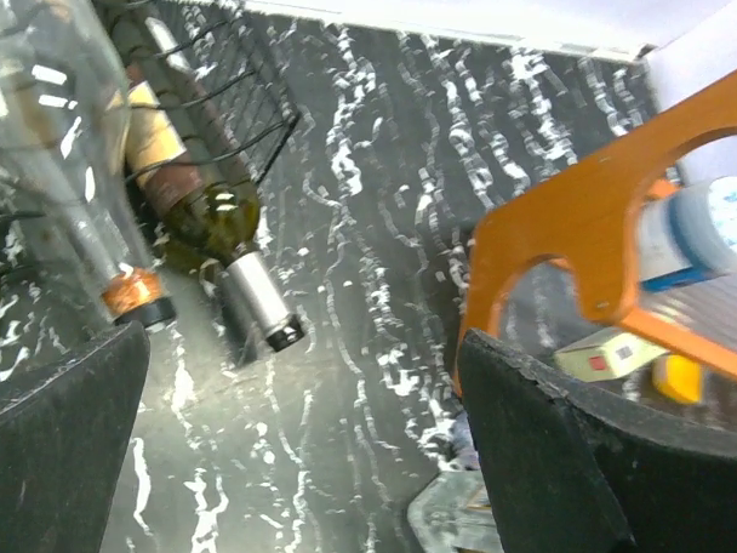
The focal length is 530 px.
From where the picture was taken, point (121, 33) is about 0.366 m away.
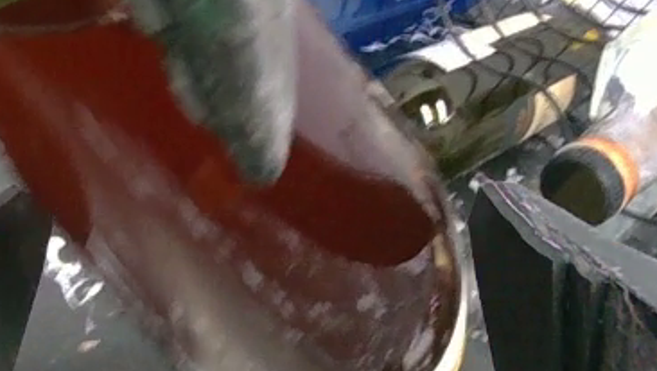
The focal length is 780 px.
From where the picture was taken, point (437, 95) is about 0.415 m away.
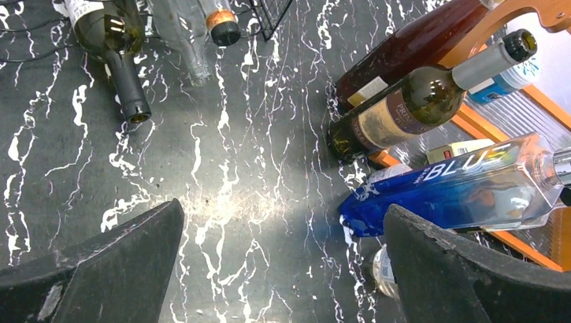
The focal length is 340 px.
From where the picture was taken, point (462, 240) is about 0.099 m away.
